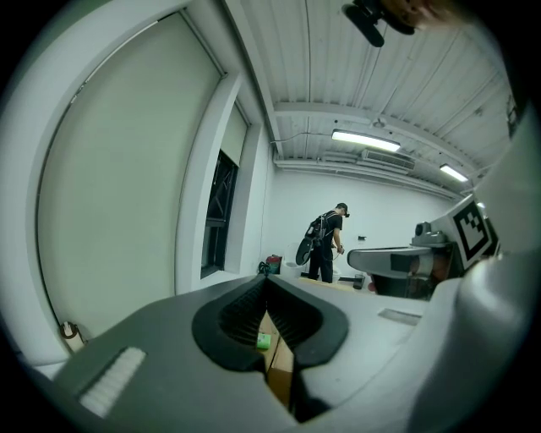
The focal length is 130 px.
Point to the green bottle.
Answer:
(263,340)

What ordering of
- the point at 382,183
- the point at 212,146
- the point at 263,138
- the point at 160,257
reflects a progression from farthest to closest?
the point at 382,183, the point at 263,138, the point at 212,146, the point at 160,257

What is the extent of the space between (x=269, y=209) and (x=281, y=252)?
1.023 metres

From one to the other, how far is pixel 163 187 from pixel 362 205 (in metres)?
3.566

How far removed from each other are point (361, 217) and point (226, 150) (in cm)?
312.8

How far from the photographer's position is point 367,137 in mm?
1451

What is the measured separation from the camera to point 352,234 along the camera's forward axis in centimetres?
265.9

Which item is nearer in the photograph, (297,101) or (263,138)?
(297,101)

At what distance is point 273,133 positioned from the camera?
6.616 feet

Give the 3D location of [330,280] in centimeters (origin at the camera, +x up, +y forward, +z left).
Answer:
(-103.4, 177.5, -97.7)

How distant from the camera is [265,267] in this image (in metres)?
2.613

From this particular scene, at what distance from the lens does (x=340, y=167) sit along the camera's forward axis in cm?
244.5

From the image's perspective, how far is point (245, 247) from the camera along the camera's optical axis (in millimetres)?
1681

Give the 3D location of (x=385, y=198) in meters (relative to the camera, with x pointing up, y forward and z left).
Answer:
(0.433, 2.592, -3.000)

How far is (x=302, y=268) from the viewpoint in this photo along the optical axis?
244.1cm

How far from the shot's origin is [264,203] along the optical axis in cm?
235.3

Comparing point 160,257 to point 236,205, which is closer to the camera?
point 160,257

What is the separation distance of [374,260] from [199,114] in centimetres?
128.6
